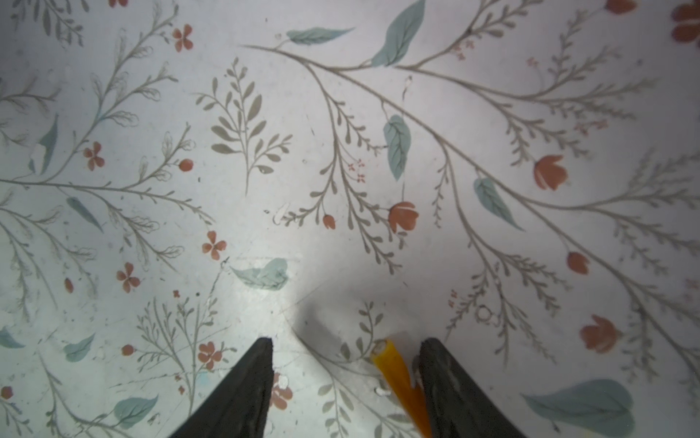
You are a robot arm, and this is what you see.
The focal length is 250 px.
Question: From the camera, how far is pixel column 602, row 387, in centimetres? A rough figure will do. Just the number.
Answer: 9

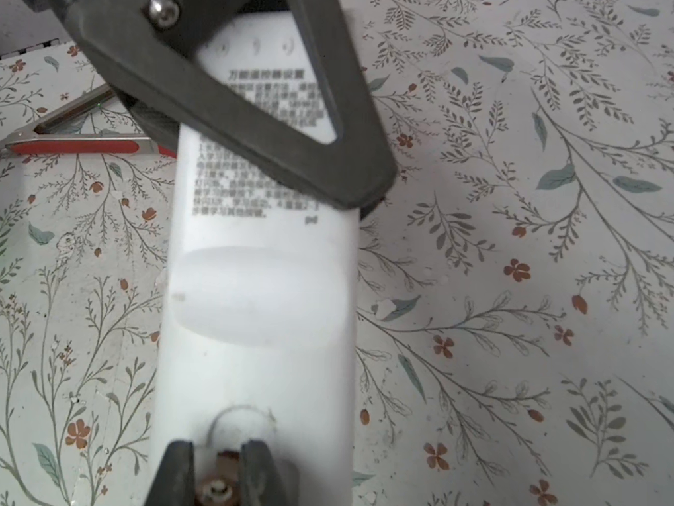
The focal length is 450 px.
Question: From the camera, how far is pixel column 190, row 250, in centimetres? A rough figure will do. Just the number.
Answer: 11

